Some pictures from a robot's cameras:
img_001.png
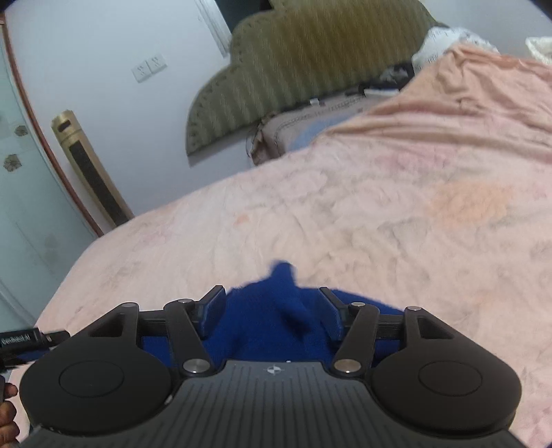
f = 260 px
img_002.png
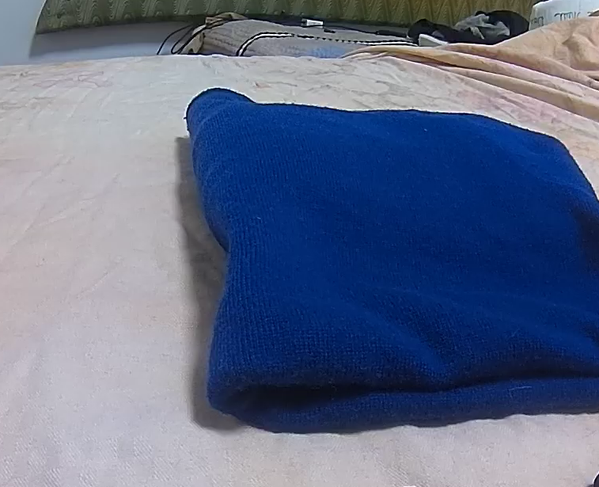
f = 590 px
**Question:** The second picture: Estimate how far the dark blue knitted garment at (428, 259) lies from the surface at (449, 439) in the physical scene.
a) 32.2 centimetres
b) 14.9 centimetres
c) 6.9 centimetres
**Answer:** c) 6.9 centimetres

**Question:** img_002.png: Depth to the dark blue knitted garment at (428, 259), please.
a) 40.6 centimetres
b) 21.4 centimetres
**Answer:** b) 21.4 centimetres

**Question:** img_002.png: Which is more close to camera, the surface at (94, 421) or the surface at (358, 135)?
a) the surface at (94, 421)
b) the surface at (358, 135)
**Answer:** a) the surface at (94, 421)

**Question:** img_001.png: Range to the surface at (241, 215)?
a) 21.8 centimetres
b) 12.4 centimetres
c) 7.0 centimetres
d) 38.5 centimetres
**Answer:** d) 38.5 centimetres

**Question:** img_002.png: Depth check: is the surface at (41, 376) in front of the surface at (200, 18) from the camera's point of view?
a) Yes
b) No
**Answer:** a) Yes

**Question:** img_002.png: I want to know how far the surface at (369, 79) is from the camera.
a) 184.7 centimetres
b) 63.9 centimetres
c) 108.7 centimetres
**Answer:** b) 63.9 centimetres

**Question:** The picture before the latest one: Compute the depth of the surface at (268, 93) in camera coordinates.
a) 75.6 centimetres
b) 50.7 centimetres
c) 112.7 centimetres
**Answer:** c) 112.7 centimetres

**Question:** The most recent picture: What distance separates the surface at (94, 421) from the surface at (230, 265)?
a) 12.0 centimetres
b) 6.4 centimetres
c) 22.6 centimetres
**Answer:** b) 6.4 centimetres

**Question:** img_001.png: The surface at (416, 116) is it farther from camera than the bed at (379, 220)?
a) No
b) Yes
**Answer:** b) Yes

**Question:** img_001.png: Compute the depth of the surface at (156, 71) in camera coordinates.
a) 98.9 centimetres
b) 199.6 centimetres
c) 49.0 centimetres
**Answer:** a) 98.9 centimetres

